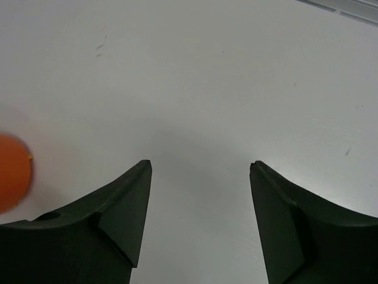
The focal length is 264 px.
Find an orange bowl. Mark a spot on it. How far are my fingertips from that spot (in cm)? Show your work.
Where the fingertips would meet: at (200, 165), depth ≈ 14.9 cm
Orange bowl: at (6, 172), depth ≈ 40.5 cm
Forward = object depth - fingertip depth = 40.5 - 14.9 = 25.6 cm
Right of the fingertips ≈ -30.7 cm
Down from the fingertips ≈ 5.0 cm
Straight-line distance = √(forward² + right² + down²) = √(25.6² + (-30.7)² + 5.0²) = 40.3 cm
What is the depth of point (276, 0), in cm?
46.4
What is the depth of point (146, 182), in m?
0.136
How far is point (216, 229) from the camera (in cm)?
41.0
